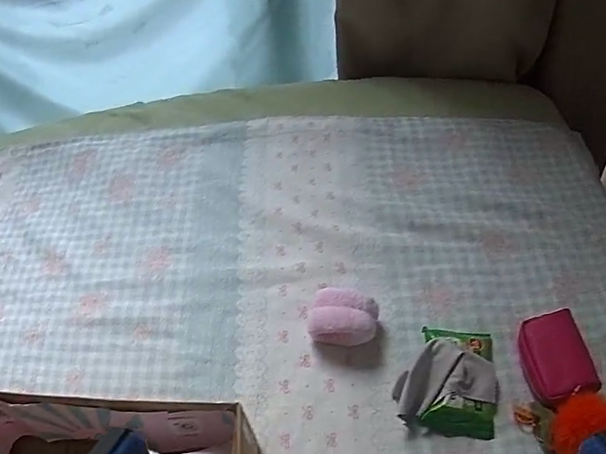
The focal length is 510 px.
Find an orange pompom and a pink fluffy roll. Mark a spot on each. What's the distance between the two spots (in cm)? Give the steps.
Orange pompom: at (582, 418), depth: about 43.7 cm
Pink fluffy roll: at (342, 312), depth: about 52.6 cm
Difference in the image plane: about 24.7 cm
Depth difference = 52.6 - 43.7 = 8.9 cm
Distance = sqrt(difference in the image plane^2 + depth difference^2) = sqrt(24.7^2 + 8.9^2) = 26.3 cm
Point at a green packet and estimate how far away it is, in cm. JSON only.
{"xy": [474, 418], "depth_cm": 49.2}
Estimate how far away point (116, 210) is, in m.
0.680
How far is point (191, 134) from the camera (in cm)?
76.4
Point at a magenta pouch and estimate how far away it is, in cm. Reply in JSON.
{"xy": [558, 357], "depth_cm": 49.6}
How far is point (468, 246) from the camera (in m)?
0.631
